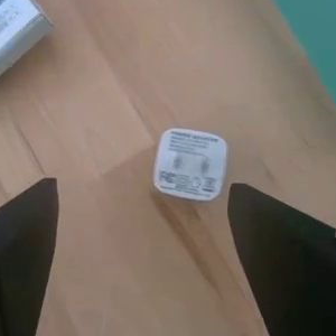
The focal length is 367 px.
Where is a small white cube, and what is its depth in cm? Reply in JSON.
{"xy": [189, 165], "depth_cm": 17.3}
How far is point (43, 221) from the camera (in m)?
0.08
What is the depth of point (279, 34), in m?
0.22
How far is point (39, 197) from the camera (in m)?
0.09
